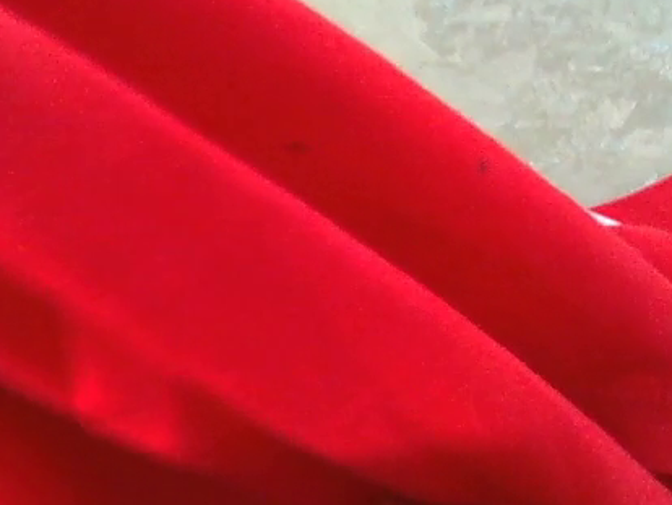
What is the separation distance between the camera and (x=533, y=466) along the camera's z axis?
8.0cm

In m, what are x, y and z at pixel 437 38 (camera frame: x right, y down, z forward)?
(0.061, -0.131, 0.411)

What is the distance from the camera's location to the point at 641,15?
1.169ft

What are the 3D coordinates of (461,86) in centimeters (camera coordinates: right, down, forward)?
(7.2, -9.5, 38.7)

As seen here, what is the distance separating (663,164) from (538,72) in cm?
8.8

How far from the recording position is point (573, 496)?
84 millimetres

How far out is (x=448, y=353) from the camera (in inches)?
3.16

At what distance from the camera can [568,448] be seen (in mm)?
83

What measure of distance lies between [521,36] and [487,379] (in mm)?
344

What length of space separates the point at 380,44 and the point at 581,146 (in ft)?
0.507

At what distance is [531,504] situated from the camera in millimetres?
82

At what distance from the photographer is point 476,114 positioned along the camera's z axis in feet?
1.230

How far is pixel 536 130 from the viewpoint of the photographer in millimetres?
354

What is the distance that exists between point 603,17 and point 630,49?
0.028m

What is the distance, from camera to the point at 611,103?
0.343 m

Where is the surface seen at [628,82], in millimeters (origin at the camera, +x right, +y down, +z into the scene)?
(146, -85, 343)
